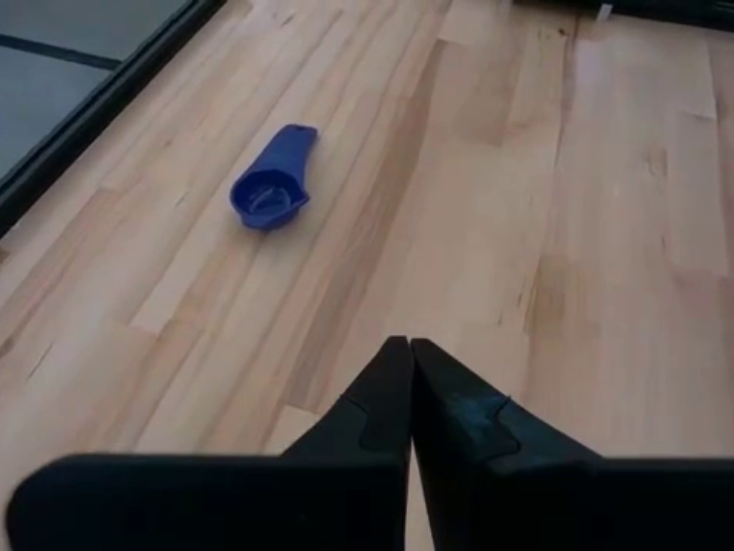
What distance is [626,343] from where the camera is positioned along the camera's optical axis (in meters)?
0.321

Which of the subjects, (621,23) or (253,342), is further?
(621,23)

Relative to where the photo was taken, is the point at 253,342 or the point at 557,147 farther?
the point at 557,147

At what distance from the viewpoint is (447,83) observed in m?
0.481

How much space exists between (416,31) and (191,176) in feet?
0.972

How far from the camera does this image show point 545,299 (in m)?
0.340

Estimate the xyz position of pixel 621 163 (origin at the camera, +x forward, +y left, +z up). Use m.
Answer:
(0.418, -0.217, 0.096)

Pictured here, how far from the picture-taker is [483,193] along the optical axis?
0.397m

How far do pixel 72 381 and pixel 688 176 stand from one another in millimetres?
486

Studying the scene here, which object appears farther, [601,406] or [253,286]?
[253,286]

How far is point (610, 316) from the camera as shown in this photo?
333 mm

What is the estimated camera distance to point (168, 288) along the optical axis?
1.133 feet

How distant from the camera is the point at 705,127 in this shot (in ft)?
1.458

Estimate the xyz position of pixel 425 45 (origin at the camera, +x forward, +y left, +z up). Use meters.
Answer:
(0.520, -0.062, 0.242)

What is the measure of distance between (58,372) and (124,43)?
6.925ft

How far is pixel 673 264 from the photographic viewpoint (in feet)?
1.173

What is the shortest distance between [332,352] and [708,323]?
254 mm
